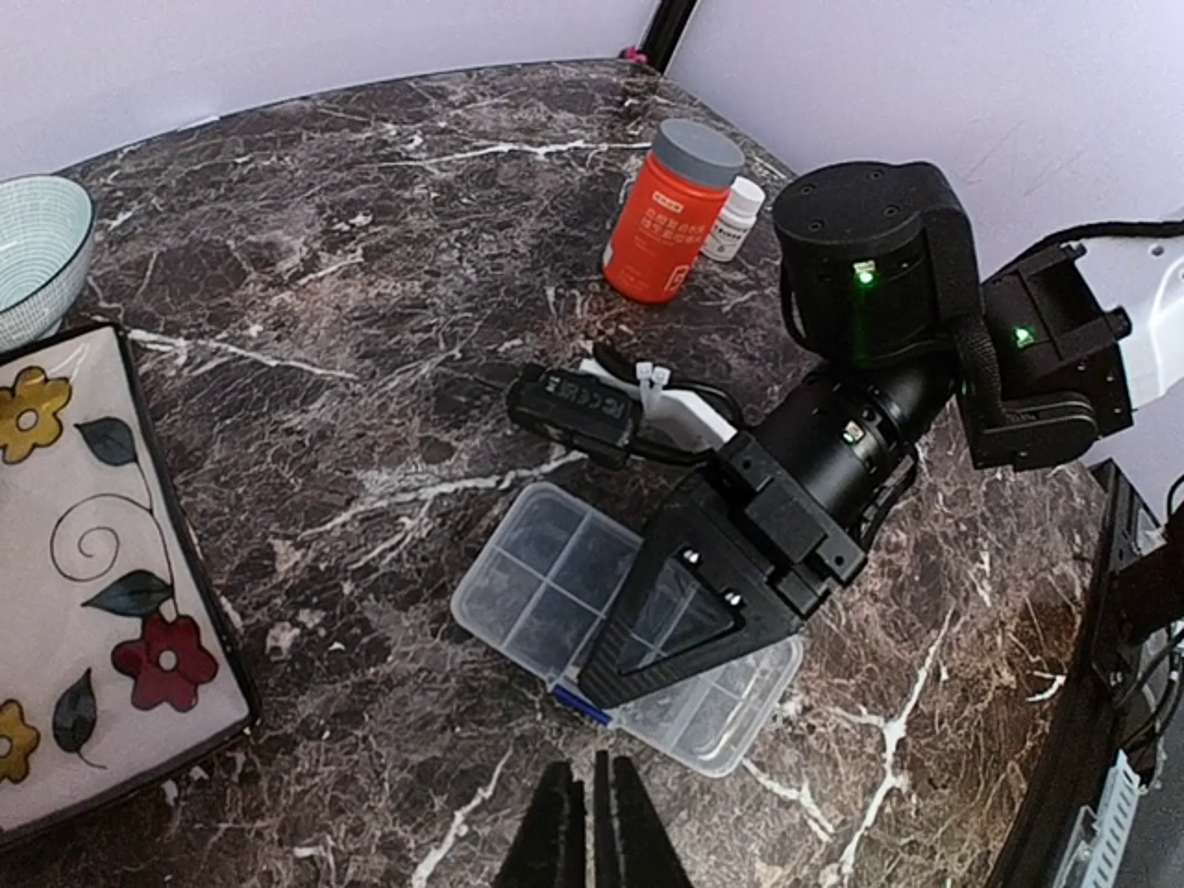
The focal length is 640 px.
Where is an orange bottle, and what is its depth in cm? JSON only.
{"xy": [692, 165], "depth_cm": 31.0}
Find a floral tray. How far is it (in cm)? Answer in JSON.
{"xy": [124, 683], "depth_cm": 18.1}
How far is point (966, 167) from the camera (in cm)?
52.5
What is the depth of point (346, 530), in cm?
25.5
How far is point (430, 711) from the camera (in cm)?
22.5
